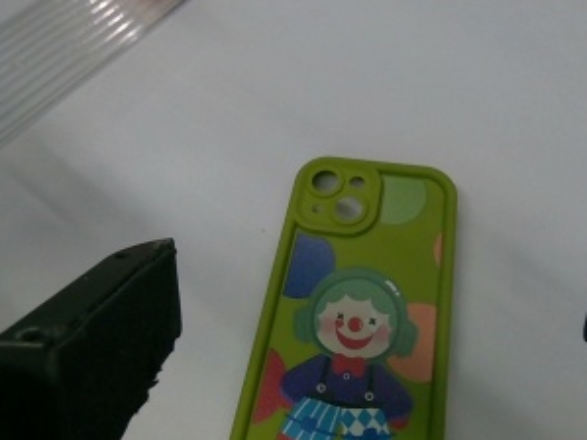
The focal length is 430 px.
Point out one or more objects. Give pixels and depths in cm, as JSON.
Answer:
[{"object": "green case", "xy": [356, 330], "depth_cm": 16.7}]

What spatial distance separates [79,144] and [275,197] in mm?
124

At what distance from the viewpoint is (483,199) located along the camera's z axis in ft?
0.634

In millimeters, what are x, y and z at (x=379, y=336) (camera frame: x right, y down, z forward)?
(34, 46, 164)

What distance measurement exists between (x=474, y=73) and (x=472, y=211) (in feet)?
0.291

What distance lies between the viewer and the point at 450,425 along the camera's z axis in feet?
0.504

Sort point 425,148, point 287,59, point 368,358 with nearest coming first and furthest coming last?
point 368,358 → point 425,148 → point 287,59

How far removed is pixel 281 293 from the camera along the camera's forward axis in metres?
0.180

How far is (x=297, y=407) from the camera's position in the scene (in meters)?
0.158

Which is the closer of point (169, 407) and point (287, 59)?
point (169, 407)

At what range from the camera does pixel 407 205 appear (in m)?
0.188

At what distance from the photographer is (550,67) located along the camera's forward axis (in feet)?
0.728

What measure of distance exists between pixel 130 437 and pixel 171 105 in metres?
0.175

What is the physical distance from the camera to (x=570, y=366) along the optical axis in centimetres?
15.3

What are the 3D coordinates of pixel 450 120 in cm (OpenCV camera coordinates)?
(8.3, -5.2, 21.7)

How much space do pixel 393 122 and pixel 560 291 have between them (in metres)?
0.115

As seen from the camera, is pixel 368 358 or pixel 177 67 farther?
pixel 177 67

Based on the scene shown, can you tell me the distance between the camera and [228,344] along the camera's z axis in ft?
0.607
